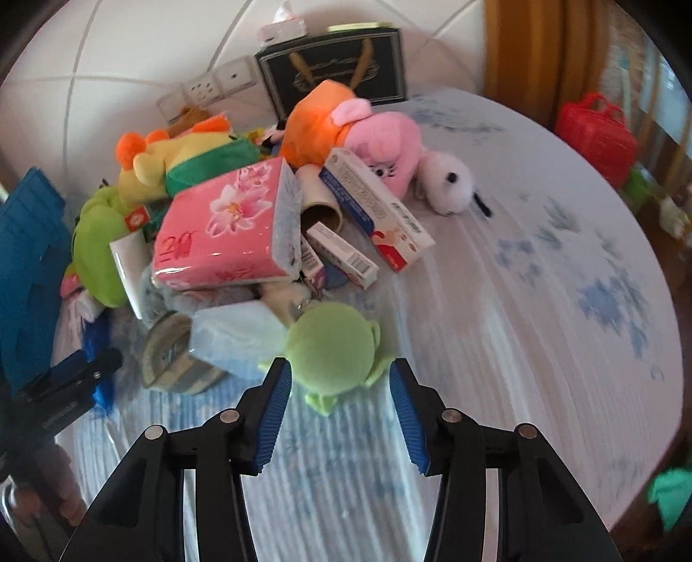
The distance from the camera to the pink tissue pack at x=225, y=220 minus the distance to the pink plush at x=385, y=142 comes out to -5.8 cm.
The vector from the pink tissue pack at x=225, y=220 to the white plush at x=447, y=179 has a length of 20.2 cm.
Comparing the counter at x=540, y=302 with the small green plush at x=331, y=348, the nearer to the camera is the small green plush.
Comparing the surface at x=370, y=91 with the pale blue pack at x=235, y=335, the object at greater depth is the surface at x=370, y=91.
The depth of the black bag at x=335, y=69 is 36.4 cm.
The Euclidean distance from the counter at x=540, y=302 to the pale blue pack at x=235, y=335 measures 25.8 cm.
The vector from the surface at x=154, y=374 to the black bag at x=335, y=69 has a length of 54.6 cm.
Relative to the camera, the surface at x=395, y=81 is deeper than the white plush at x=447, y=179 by 17.7 cm.
